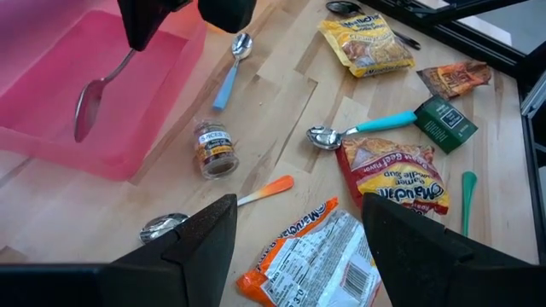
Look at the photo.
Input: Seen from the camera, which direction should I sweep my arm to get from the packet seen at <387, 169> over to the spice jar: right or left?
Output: Left
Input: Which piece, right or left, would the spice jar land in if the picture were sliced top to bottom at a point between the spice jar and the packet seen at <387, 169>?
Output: Left
